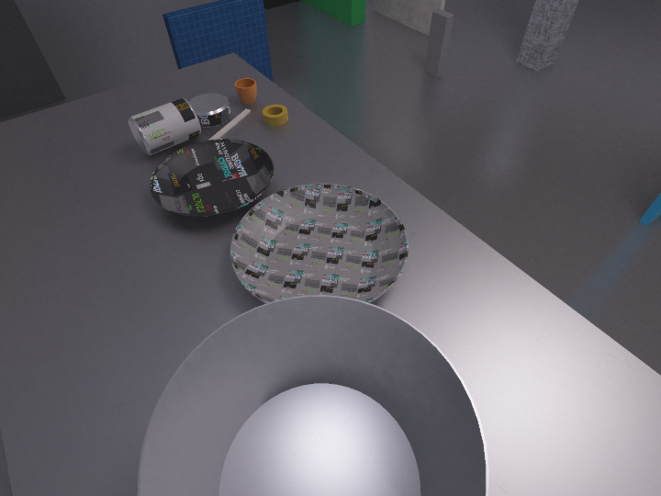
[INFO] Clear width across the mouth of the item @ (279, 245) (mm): 247
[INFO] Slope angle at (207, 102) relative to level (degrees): 0
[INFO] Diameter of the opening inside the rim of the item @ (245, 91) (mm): 40
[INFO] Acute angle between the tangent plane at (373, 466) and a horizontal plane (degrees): 0
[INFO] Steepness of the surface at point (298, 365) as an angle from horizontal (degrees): 72
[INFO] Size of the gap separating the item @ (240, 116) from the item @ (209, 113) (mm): 8
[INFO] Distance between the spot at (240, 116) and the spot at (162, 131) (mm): 180
